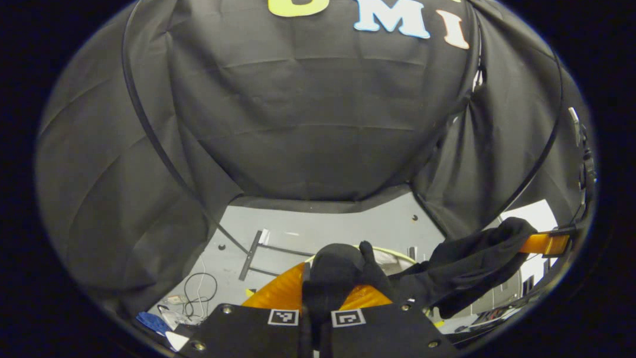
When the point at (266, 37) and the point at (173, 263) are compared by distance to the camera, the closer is the point at (266, 37).
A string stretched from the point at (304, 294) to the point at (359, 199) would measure 106.6 cm.
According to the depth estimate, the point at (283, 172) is 99.0 cm from the camera.
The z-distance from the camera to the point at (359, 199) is 112.1 cm.
